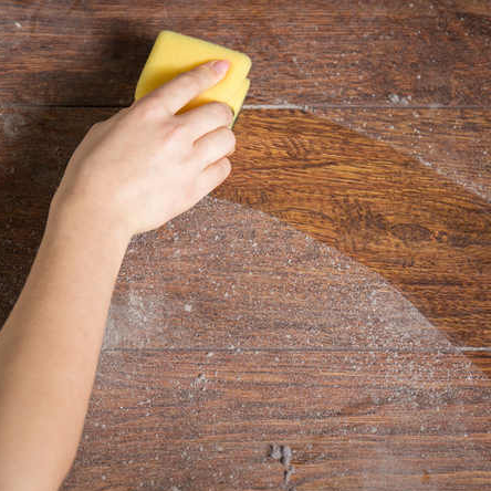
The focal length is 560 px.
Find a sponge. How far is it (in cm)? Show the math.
Position in the image: (188, 59)
Edge pixels: (147, 59), (249, 82)
Size in the image = sqrt((249 - 147)^2 + (82 - 59)^2) = 105 px
Real size ≈ 7.2 cm
Depth = focal length * real size / size in the image = 560 * 7.2 / 105 = 38.4 cm
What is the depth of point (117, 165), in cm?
35.2
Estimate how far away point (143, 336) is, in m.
0.390
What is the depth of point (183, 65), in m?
0.389
